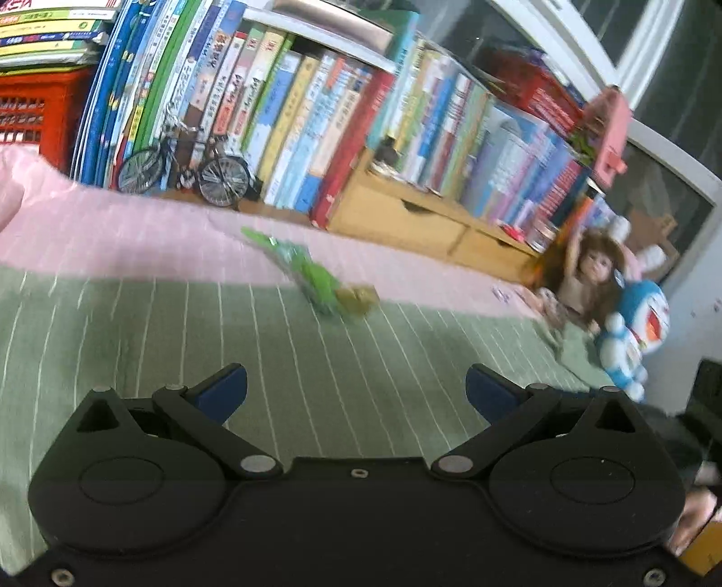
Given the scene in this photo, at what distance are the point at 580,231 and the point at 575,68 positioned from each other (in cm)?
41.8

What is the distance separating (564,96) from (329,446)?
704 mm

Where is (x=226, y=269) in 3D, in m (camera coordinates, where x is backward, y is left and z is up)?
(-0.308, 0.124, 0.017)

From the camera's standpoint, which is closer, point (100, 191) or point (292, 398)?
point (292, 398)

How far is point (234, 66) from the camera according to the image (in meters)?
0.31

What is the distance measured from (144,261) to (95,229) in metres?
0.07

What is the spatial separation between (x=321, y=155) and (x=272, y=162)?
0.07m

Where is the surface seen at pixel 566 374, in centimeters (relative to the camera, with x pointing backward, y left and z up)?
(-48.0, -35.1, -14.5)

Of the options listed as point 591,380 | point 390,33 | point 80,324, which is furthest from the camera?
point 591,380

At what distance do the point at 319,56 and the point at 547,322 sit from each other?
0.58m

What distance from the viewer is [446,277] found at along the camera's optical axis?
1.741 feet

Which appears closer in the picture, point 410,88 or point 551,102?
point 410,88

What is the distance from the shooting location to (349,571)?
0.04 meters

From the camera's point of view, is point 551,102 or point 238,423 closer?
point 238,423

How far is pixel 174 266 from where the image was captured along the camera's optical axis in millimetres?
277

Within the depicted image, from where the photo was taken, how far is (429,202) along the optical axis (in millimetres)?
506

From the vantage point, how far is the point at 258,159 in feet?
1.37

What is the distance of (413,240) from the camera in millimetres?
546

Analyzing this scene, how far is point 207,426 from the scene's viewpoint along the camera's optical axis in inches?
2.74

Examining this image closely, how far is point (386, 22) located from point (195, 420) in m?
0.50

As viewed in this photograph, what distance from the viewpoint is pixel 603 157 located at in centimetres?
58.4

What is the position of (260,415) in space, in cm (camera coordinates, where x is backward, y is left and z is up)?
(-21.2, 6.5, -8.6)

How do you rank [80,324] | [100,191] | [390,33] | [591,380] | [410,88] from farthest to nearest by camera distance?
[591,380]
[410,88]
[390,33]
[100,191]
[80,324]
